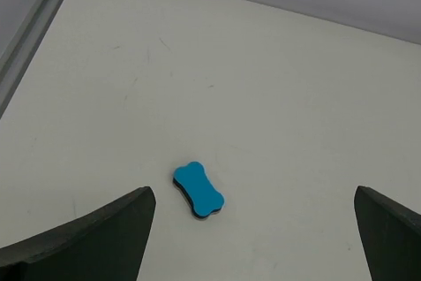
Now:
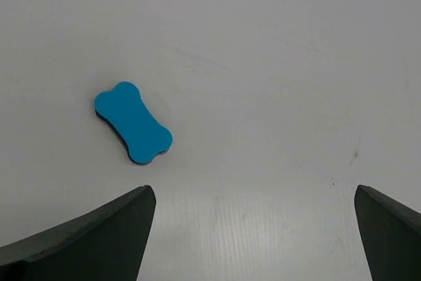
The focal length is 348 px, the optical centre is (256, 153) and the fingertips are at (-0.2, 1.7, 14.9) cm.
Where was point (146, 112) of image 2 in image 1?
[207, 181]
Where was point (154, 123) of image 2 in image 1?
[212, 189]
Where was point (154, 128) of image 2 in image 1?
[212, 192]
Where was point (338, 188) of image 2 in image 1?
[353, 253]
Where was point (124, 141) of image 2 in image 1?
[190, 201]
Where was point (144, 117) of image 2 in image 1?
[205, 185]
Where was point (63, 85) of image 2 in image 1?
[154, 162]
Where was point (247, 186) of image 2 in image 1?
[278, 242]
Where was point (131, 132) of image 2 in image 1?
[196, 194]
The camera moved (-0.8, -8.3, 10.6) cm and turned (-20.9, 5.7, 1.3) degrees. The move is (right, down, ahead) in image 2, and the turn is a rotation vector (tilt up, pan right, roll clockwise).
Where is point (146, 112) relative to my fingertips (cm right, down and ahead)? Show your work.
In image 1: (207, 181)
Lens distortion: small
Corrected for the turn = (207, 181) rotated by (20.9, -5.7, -1.3) degrees = (167, 52)
Disparity in y = 52 - 112 = -60 px
Pixels from centre = 52 - 153 = -101 px
Depth = (focal length × move down - pixels from centre × move ahead) / disparity = (348 × (-8.3) - (-101) × 10.6) / (-60) = (-2888.4 - (-1070.6)) / (-60) = -1817.8 / (-60) = 30.3 cm
Right of the camera = (x - centre x) × depth / focal length = (146 - 256) × 30.3 / 348 = -9.6 cm
Down from the camera = (y - centre y) × depth / focal length = (112 - 153) × 30.3 / 348 = -3.6 cm
From the fingertips = (right, down, depth) - fingertips = (-9.6, -3.6, 30.3) - (-0.2, 1.7, 14.9) = (-9.4, -5.3, 15.4) cm
Would the fingertips close on that exact spot? no
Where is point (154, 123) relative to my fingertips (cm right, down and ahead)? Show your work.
In image 1: (212, 189)
Lens distortion: small
Corrected for the turn = (212, 189) rotated by (20.9, -5.7, -1.3) degrees = (173, 61)
Disparity in y = 61 - 123 = -62 px
Pixels from centre = 61 - 153 = -92 px
Depth = (focal length × move down - pixels from centre × move ahead) / disparity = (348 × (-8.3) - (-92) × 10.6) / (-62) = (-2888.4 - (-975.2)) / (-62) = -1913.2 / (-62) = 30.9 cm
Right of the camera = (x - centre x) × depth / focal length = (154 - 256) × 30.9 / 348 = -9.1 cm
Down from the camera = (y - centre y) × depth / focal length = (123 - 153) × 30.9 / 348 = -2.7 cm
From the fingertips = (right, down, depth) - fingertips = (-9.1, -2.7, 30.9) - (-0.2, 1.7, 14.9) = (-8.9, -4.4, 16.0) cm
Would the fingertips close on that exact spot? no
